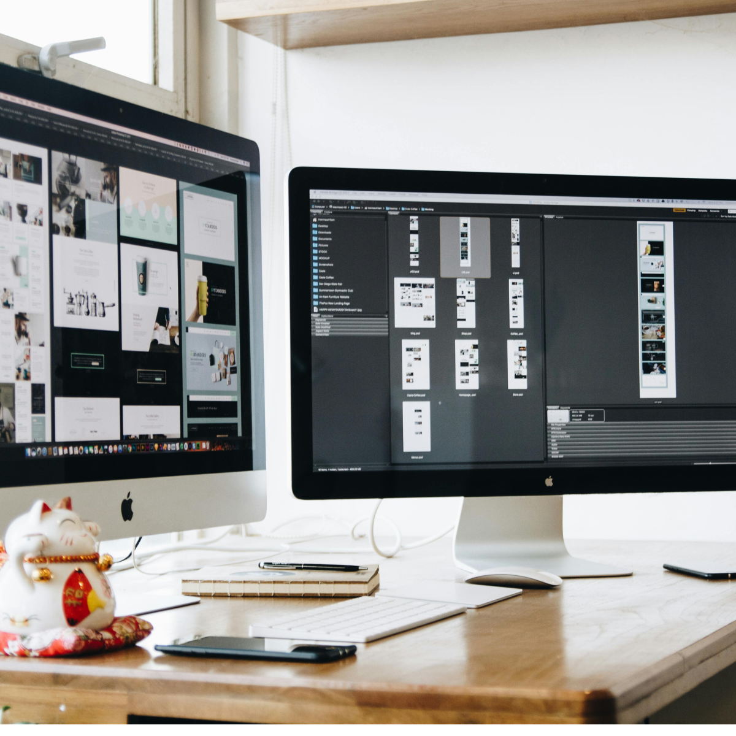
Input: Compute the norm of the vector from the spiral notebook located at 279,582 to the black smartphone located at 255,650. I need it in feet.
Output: Approx. 0.9 ft.
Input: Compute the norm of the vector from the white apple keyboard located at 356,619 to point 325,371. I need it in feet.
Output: Approx. 1.1 ft.
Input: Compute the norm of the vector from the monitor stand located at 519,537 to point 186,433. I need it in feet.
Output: Approx. 1.3 ft.
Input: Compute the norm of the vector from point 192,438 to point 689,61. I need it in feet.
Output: Approx. 3.2 ft.
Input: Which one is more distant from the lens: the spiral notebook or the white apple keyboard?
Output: The spiral notebook.
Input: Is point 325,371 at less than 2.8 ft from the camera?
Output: Nope.
